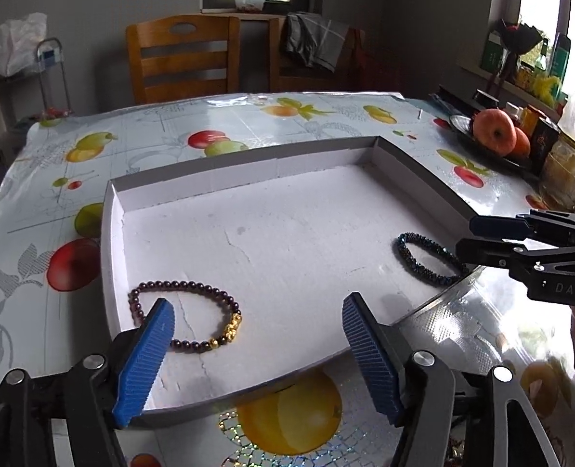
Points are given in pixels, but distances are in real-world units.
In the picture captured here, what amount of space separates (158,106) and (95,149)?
15.5cm

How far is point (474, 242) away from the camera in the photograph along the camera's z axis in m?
0.181

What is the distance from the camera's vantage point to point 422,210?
0.947 ft

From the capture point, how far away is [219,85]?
100.5 cm

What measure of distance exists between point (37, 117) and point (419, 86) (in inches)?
60.84

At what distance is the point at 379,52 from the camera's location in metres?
1.256

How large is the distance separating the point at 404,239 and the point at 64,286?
0.276m

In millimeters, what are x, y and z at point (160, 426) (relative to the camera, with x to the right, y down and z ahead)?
(-63, 101, 120)

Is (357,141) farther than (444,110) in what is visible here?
No

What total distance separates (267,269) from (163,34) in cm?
100.8

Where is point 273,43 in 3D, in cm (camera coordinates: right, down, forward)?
(-3.9, -71.7, 95.5)

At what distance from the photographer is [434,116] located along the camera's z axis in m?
0.576

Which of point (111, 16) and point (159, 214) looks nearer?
point (159, 214)

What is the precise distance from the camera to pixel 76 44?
0.736 m

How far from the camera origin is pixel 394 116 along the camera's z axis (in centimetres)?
51.6

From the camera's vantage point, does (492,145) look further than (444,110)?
No

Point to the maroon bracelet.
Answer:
(188, 315)

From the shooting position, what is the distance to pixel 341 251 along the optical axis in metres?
0.233

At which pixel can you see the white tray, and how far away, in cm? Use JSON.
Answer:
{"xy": [241, 166], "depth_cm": 26.6}
